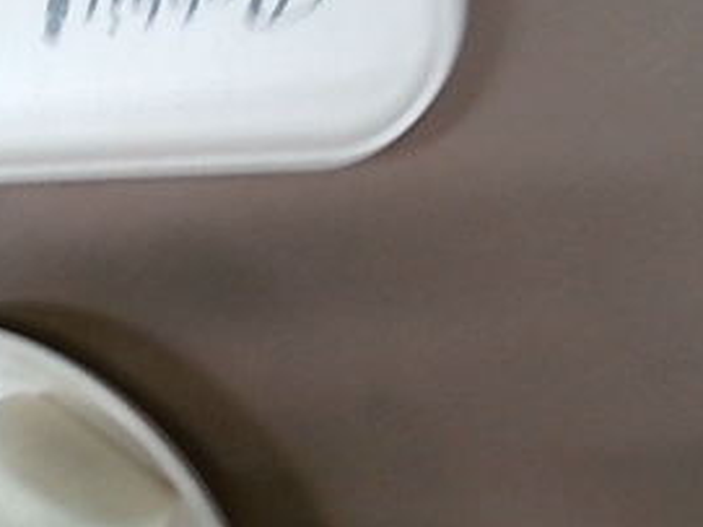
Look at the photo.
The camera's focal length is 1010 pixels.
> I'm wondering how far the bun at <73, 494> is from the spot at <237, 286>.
Around 2.8 in
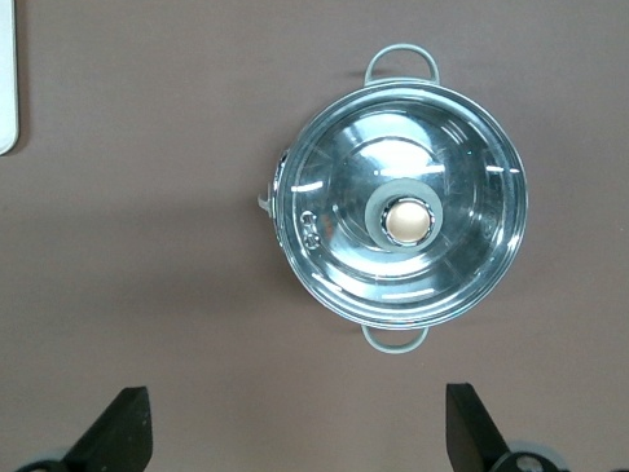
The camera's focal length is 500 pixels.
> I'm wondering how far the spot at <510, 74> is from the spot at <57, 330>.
Around 25.6 in
